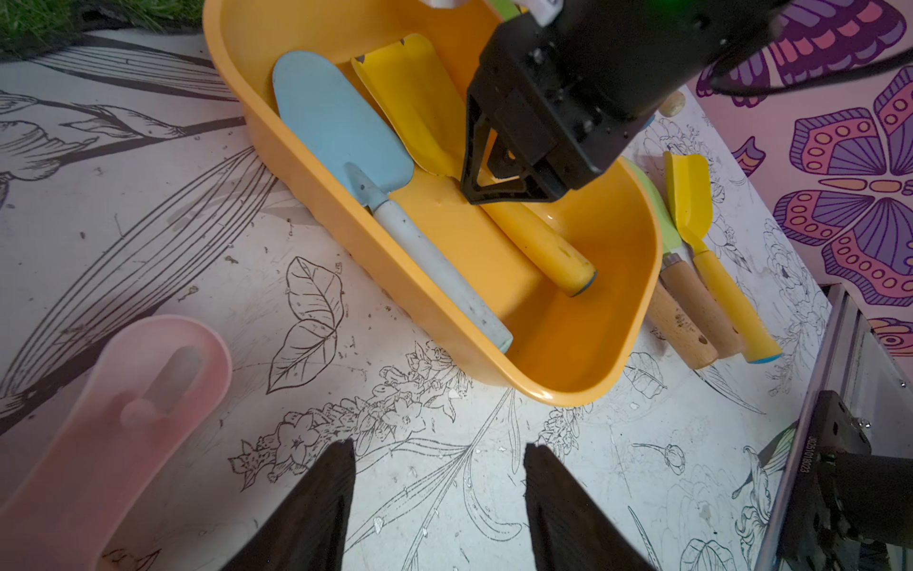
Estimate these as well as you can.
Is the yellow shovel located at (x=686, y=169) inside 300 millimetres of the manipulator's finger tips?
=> No
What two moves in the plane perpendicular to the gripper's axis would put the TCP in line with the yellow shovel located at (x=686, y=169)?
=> 253 millimetres to the right; 35 millimetres up
